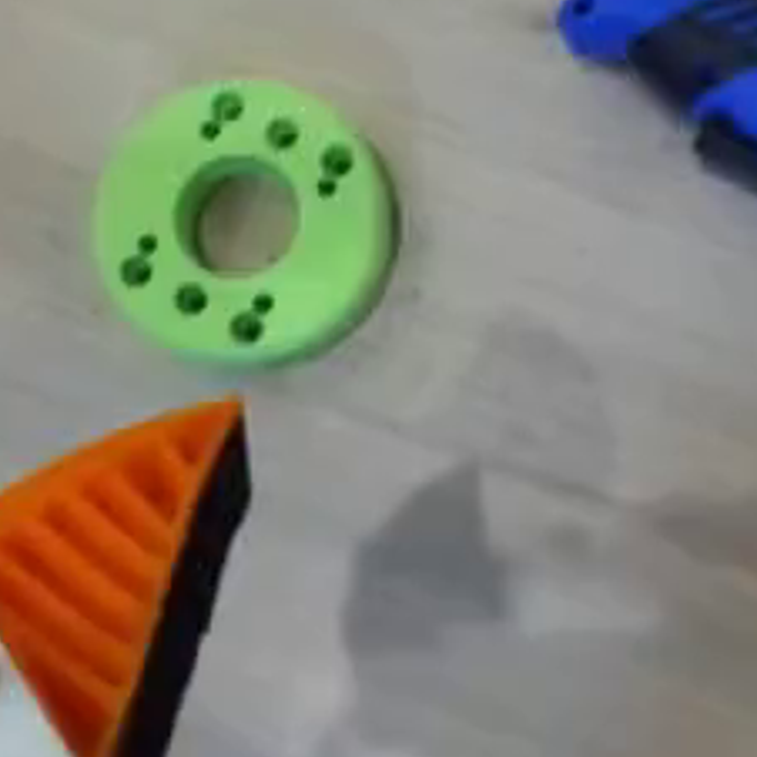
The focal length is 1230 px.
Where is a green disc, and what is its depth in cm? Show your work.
Position in the image: (239, 125)
Edges: (95, 222), (393, 222)
Span in pixels = 393 − 95 = 298 px
Real span ≈ 9.0 cm
Distance from the camera = focal length × real span / span in pixels = 1230 × 9.0 / 298 = 37.1 cm
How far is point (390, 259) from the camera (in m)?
0.374
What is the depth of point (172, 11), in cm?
39.9
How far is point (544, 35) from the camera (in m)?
0.389
